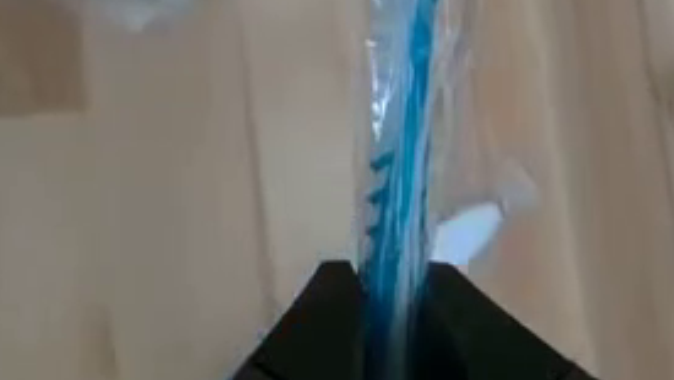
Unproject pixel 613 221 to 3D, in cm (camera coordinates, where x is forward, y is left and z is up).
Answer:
(23.6, -8.0, -0.9)

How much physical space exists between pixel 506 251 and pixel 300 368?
162mm

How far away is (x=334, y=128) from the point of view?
0.724 feet

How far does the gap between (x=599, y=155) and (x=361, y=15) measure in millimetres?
81

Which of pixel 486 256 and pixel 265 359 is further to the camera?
pixel 486 256

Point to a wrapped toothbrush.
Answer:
(403, 35)

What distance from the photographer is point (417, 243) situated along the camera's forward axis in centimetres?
10.1

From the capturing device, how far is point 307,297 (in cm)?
9.4

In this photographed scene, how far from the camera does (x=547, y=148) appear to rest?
0.233 m

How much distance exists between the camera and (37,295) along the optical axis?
0.203 metres

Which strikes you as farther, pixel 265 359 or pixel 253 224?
pixel 253 224

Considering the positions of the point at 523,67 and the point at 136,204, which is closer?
the point at 136,204

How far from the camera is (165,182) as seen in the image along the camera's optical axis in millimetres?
211

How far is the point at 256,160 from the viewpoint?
21.6cm

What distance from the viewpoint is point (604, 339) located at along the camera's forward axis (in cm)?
23.3

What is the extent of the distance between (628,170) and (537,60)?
42mm

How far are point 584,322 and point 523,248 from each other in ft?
0.091

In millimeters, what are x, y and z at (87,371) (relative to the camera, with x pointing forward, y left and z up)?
(204, 64, -46)
